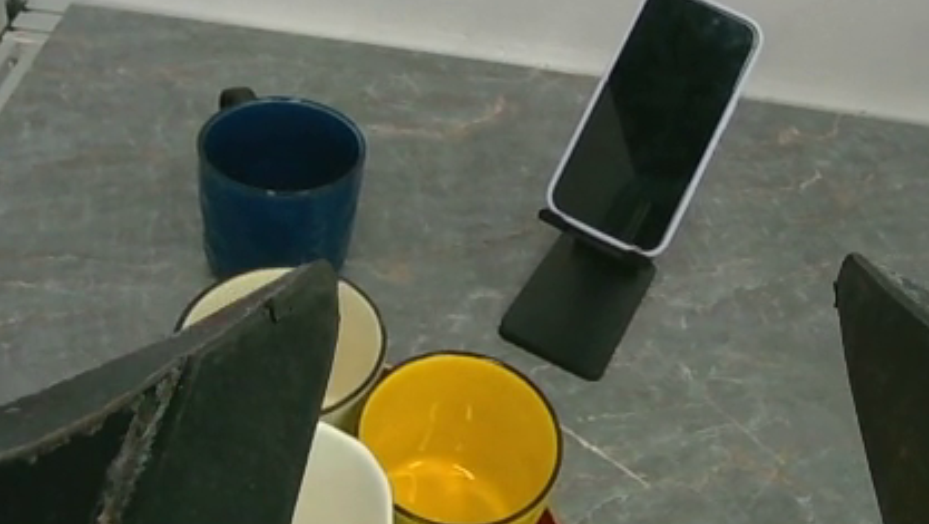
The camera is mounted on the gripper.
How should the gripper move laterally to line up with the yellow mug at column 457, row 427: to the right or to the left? Left
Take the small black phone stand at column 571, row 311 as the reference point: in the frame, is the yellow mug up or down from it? Down
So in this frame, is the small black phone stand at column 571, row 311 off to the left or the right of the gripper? Left
